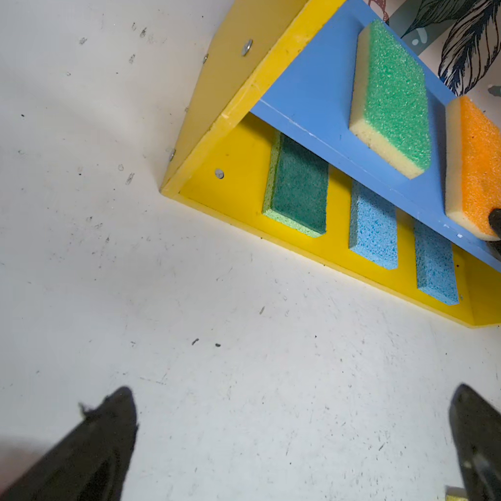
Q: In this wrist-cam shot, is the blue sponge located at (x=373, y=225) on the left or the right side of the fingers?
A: Right
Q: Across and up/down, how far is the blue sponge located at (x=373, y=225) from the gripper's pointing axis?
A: 108 mm right and 113 mm down
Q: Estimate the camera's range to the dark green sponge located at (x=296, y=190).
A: 344 mm
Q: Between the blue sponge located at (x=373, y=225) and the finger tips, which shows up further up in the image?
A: The blue sponge located at (x=373, y=225)
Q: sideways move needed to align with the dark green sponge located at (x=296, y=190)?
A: 9 mm right
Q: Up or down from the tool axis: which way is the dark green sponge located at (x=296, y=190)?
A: Down
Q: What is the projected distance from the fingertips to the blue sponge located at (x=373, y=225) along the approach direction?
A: 301 mm
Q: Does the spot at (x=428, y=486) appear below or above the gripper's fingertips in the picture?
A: Below
